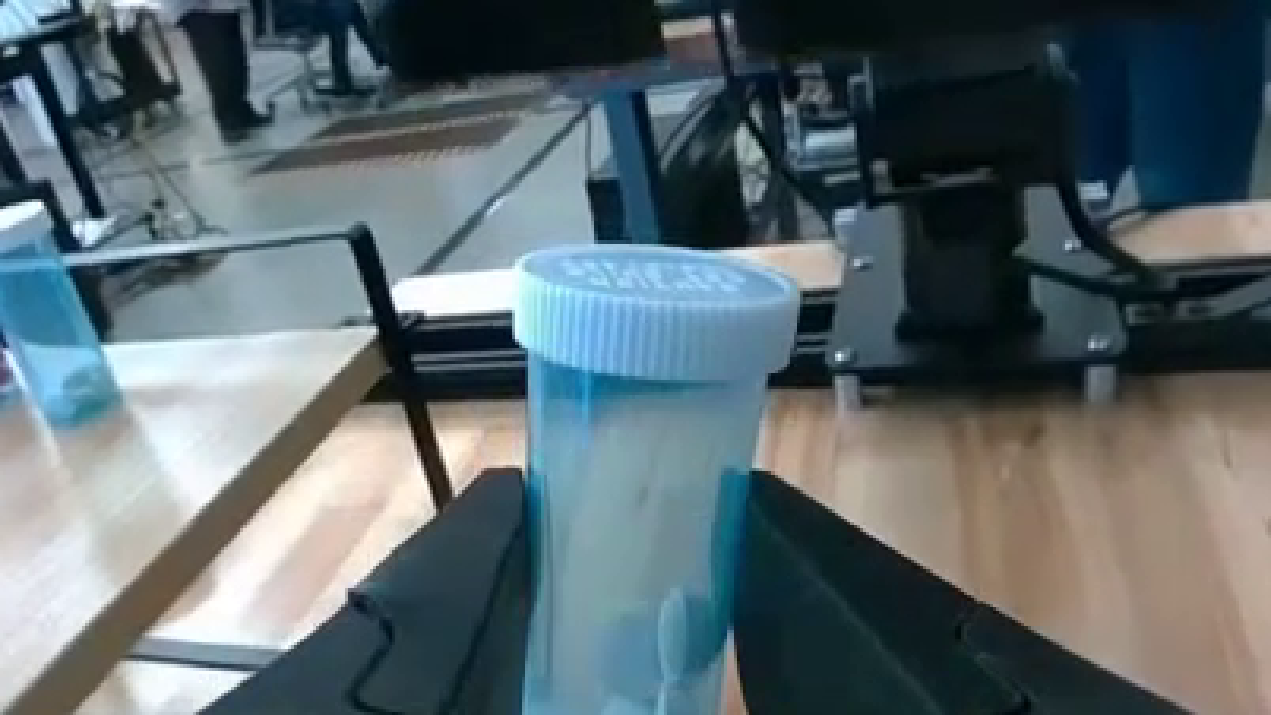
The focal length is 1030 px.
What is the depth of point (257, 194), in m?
4.36
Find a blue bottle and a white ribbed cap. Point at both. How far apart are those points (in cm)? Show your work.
Blue bottle: pixel (7, 254), depth: about 28.2 cm
White ribbed cap: pixel (659, 314), depth: about 8.9 cm
Difference across the image: about 16.1 cm
Depth difference = 28.2 - 8.9 = 19.3 cm
Total distance = sqrt(difference across the image^2 + depth difference^2) = sqrt(16.1^2 + 19.3^2) = 25.1 cm
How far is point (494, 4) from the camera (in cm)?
14.2
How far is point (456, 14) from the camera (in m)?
0.14
